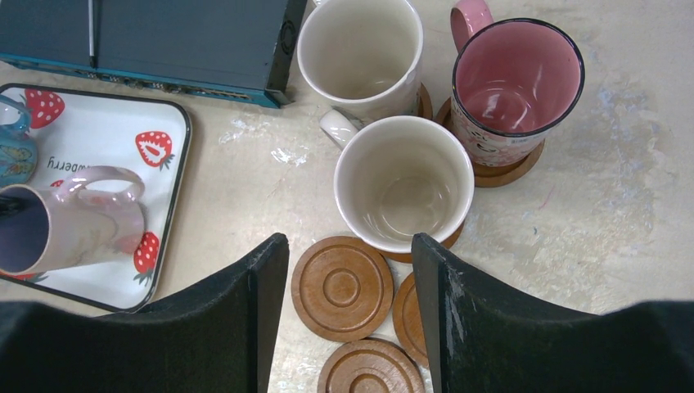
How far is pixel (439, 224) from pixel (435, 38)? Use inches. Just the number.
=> 8.3
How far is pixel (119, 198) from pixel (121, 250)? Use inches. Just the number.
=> 2.4
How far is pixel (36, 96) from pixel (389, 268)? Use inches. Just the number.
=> 21.8
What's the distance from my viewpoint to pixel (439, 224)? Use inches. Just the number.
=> 13.6
